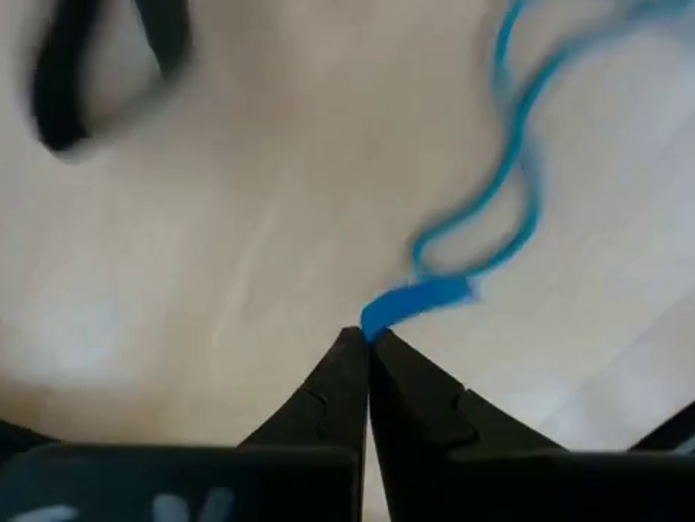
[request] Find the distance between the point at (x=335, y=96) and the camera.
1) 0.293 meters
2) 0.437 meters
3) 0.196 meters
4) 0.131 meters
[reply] 4
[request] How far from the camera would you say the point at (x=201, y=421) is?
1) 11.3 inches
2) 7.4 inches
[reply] 2
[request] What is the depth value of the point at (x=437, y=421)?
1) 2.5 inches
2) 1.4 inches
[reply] 1
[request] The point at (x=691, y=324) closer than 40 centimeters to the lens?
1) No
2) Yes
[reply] 2
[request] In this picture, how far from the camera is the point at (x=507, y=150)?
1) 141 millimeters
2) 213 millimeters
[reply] 1
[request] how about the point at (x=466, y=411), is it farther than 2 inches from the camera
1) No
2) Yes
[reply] 2
